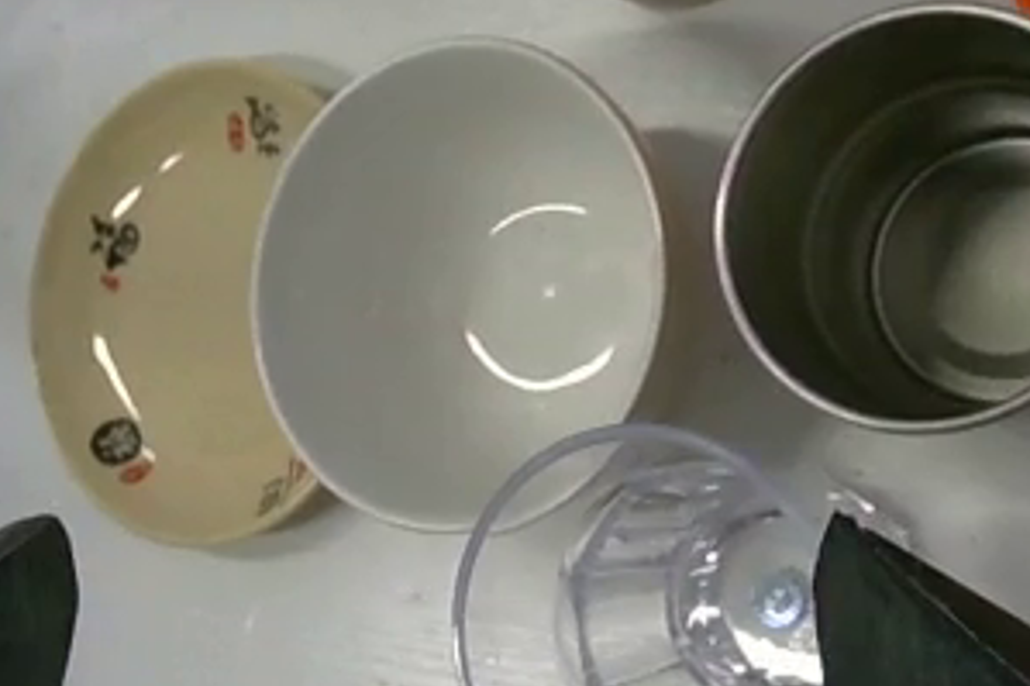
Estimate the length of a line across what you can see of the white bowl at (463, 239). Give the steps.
True span: about 11.7 cm
Edge pixels: (273, 403), (638, 143)
Apparent span = sqrt((638 - 273)^2 + (403 - 143)^2) = 448 px
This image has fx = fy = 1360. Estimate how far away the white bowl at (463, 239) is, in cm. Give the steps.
Depth = focal length * true span / apparent span = 1360 * 11.7 / 448 = 35.5 cm
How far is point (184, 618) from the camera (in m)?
0.442
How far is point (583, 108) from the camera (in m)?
0.326
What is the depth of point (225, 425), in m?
0.429
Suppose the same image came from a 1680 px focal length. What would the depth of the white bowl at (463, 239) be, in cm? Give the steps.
Depth = focal length * true span / apparent span = 1680 * 11.7 / 448 = 43.9 cm
